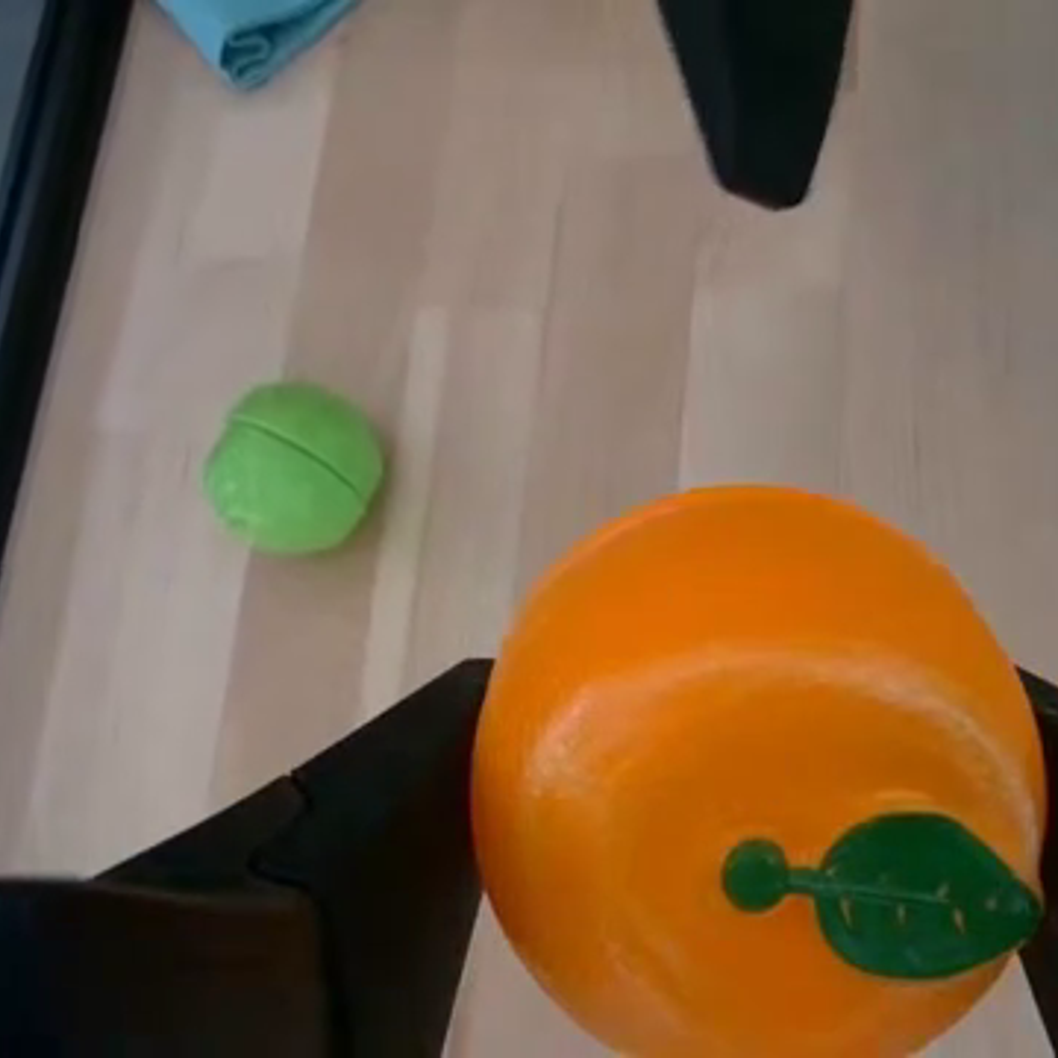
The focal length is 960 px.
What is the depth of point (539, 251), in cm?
31.0
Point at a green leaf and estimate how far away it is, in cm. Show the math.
Position in the image: (927, 909)
Opposite edges: (727, 896), (1033, 896)
Span in pixels = 1033 − 727 = 306 px
Real span ≈ 2.3 cm
Distance = focal length × real span / span in pixels = 960 × 2.3 / 306 = 7.2 cm
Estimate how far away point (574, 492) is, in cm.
28.7
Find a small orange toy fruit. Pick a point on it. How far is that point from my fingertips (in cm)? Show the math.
Where the fingertips would meet: at (740, 705), depth ≈ 11.0 cm
Small orange toy fruit: at (756, 753), depth ≈ 7.3 cm
Forward = object depth − fingertip depth = 7.3 − 11.0 = -3.7 cm
Right of the fingertips ≈ -0.2 cm
Down from the fingertips ≈ -0.3 cm
Total distance = √(forward² + right² + down²) = √((-3.7)² + (-0.2)² + (-0.3)²) = 3.7 cm
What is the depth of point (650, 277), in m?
0.299
